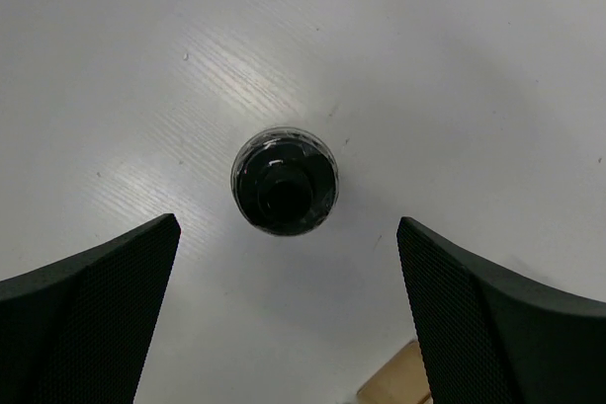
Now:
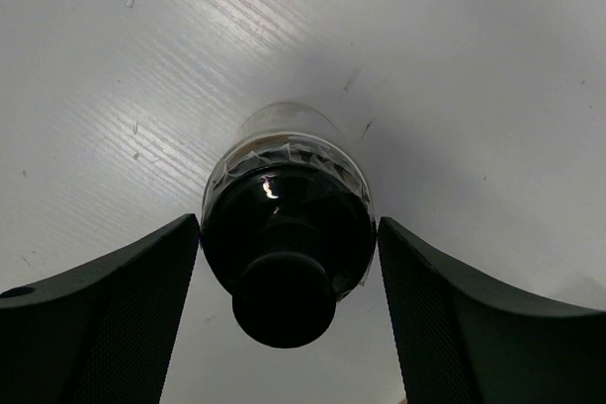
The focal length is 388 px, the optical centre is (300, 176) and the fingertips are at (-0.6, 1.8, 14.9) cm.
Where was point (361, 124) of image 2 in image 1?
[341, 139]
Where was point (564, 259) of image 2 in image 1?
[498, 243]
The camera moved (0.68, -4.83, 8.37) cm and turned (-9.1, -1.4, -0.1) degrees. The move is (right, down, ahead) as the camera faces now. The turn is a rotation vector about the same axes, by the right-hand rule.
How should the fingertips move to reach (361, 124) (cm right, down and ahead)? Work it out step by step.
In image 1: (341, 139)
Lens distortion: small
Corrected for the turn = (341, 139) rotated by (9.1, 1.4, 0.1) degrees = (352, 75)
Disparity in y = 75 - 124 = -49 px
Pixels from centre = 75 - 176 = -101 px
Depth = (focal length × move down - pixels from centre × move ahead) / disparity = (388 × (-4.83) - (-101) × 8.37) / (-49) = (-1874.04 - (-845.37)) / (-49) = -1028.67 / (-49) = 21.0 cm
Right of the camera = (x - centre x) × depth / focal length = (361 - 300) × 21.0 / 388 = 3.3 cm
Down from the camera = (y - centre y) × depth / focal length = (124 - 176) × 21.0 / 388 = -2.8 cm
From the fingertips = (right, down, depth) - fingertips = (3.3, -2.8, 21.0) - (-0.6, 1.8, 14.9) = (3.9, -4.6, 6.1) cm
Between the fingers? no
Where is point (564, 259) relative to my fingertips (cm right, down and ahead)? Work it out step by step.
In image 1: (498, 243)
Lens distortion: small
Corrected for the turn = (498, 243) rotated by (9.1, 1.4, 0.1) degrees = (507, 182)
Disparity in y = 182 - 259 = -77 px
Pixels from centre = 182 - 176 = 6 px
Depth = (focal length × move down - pixels from centre × move ahead) / disparity = (388 × (-4.83) - 6 × 8.37) / (-77) = (-1874.04 - 50.22) / (-77) = -1924.26 / (-77) = 25.0 cm
Right of the camera ≈ 17.3 cm
Down from the camera ≈ 5.4 cm
From the fingertips = (right, down, depth) - fingertips = (17.3, 5.4, 25.0) - (-0.6, 1.8, 14.9) = (17.9, 3.6, 10.1) cm
Between the fingers? no
